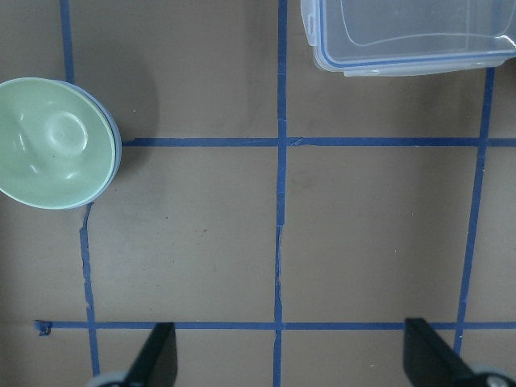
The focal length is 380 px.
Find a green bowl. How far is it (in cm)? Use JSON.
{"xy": [58, 155], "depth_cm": 44.1}
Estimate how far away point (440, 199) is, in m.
0.459
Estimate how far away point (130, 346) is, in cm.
50.4
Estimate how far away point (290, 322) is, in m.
0.495
